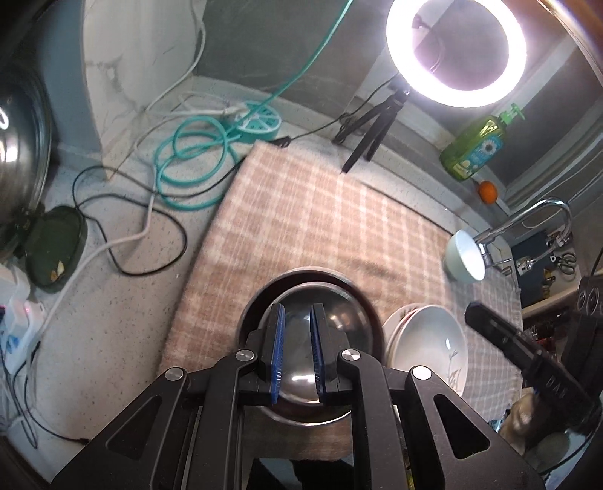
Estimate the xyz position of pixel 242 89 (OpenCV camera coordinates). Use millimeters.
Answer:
(-118, -349, 405)

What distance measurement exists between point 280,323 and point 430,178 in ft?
1.91

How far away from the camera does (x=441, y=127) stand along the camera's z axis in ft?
1.61

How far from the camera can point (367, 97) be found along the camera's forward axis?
0.48 m

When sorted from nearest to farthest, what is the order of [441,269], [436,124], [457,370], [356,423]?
[356,423] → [457,370] → [441,269] → [436,124]

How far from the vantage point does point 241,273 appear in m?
0.26

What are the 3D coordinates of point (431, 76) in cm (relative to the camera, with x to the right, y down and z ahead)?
(22.1, -28.7, 25.2)

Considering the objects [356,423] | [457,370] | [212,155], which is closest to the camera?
[356,423]

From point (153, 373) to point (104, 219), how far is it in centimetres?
22.2

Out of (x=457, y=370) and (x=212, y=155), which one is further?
(x=212, y=155)

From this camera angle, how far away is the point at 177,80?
13.17 inches

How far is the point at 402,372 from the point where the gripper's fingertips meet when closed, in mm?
72

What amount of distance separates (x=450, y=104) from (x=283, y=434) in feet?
1.84

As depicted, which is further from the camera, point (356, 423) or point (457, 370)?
point (457, 370)

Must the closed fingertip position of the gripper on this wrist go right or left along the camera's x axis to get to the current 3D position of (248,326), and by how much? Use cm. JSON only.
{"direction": "left", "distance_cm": 3.9}

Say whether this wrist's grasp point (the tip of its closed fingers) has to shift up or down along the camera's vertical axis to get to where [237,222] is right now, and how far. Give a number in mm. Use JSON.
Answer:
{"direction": "up", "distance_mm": 69}

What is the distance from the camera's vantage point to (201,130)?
363 mm

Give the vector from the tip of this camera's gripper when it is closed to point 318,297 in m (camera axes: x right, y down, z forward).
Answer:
(0.019, 0.008, 0.080)

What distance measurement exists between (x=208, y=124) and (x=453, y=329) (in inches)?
22.22

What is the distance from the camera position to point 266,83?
0.40 m

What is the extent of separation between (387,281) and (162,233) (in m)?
0.33

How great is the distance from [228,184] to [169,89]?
0.844 ft

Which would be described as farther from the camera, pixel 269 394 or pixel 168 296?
pixel 168 296

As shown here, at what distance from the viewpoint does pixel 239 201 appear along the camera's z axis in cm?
29.5

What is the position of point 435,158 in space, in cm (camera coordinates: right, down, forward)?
(36.8, -24.5, 50.2)

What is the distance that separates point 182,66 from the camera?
0.32 meters

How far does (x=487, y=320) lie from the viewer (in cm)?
11.8
